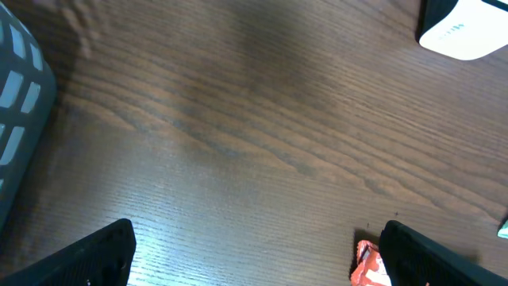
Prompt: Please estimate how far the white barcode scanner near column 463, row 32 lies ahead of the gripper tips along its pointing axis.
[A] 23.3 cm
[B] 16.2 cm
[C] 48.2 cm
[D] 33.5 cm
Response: A

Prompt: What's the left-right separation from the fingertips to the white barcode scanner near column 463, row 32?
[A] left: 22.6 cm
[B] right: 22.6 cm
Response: B

